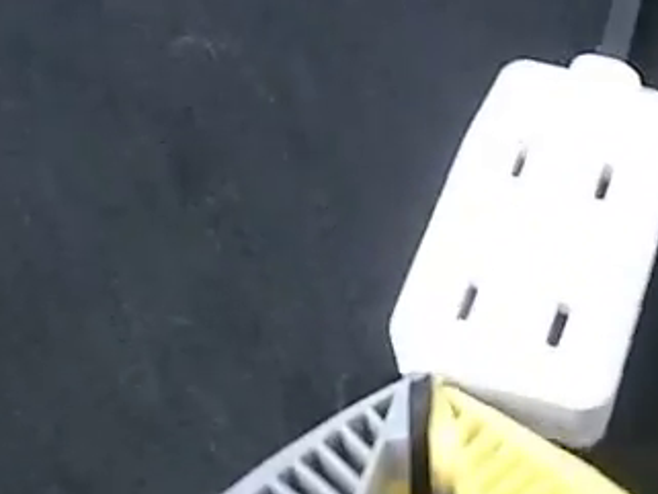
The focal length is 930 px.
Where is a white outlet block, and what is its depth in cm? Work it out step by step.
Position in the image: (544, 244)
Opposite edges: (439, 196), (651, 273)
Size in pixels = √((651 − 439)² + (273 − 196)²) = 226 px
Real size ≈ 3.3 cm
Distance = focal length × real size ÷ size in pixels = 930 × 3.3 ÷ 226 = 13.6 cm
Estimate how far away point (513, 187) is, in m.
0.136
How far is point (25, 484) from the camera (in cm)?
13.8
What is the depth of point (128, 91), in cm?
16.9
